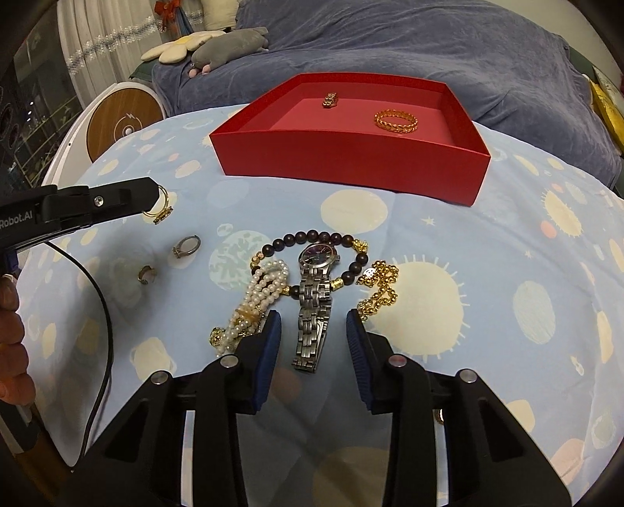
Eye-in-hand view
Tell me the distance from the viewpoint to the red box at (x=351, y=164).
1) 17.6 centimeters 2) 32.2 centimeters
1
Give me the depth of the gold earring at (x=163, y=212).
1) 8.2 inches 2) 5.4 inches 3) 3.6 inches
1
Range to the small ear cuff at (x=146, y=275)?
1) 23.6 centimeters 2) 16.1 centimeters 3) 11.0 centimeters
2
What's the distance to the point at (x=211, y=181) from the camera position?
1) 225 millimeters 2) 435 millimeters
1
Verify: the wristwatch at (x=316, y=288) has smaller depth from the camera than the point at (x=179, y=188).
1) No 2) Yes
2
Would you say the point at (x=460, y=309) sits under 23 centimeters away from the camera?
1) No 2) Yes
2
